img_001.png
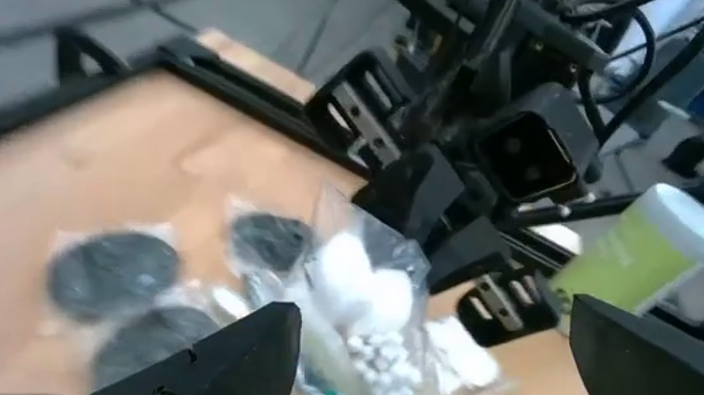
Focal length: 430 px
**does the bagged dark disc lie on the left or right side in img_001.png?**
left

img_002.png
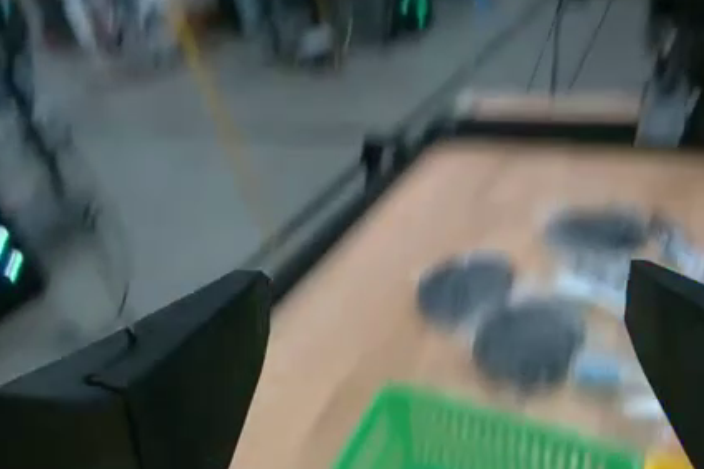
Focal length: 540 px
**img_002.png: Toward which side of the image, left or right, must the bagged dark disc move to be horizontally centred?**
left

